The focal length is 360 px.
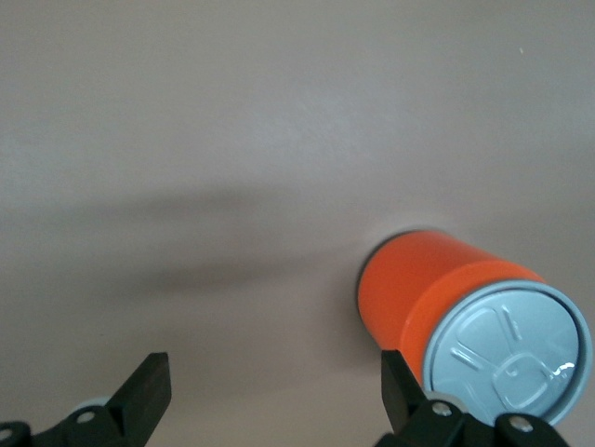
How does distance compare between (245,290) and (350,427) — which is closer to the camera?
(245,290)

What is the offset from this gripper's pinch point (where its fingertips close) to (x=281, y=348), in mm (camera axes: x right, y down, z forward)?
(-16, 120, 359)

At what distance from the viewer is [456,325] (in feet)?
1.048

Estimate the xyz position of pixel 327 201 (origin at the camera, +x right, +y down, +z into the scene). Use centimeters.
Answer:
(3.8, -3.2, 49.2)

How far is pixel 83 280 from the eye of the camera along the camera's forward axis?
47.6cm

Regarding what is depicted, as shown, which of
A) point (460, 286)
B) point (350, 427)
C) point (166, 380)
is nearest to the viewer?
point (166, 380)

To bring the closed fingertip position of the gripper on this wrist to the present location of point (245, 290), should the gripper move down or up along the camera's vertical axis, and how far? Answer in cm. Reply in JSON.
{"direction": "down", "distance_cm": 3.1}

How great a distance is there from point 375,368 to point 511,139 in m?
0.388

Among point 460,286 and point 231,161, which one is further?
point 231,161

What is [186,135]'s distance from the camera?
45.9 cm

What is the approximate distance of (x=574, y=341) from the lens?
33.8cm

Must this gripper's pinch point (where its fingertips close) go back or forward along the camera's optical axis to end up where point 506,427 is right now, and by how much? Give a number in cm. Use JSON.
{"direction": "back", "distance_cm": 6.8}

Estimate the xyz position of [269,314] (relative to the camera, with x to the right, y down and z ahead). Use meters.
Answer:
(-0.044, 0.127, 0.512)

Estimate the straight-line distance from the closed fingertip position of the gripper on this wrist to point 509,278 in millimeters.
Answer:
254

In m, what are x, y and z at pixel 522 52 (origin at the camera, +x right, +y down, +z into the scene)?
(0.302, -0.234, 0.484)

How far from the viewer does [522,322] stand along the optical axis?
0.324 metres

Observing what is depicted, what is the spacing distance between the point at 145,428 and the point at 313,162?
395mm

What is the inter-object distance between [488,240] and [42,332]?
2.102ft

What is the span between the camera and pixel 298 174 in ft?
1.581

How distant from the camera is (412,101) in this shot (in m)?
0.480

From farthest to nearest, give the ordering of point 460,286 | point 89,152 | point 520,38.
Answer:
point 520,38
point 89,152
point 460,286

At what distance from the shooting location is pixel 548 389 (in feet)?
1.122

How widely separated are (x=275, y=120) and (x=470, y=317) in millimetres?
321

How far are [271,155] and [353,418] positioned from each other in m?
0.418

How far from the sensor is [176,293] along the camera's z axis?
49.3 centimetres

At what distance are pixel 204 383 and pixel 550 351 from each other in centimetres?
43.2

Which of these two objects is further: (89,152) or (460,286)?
(89,152)
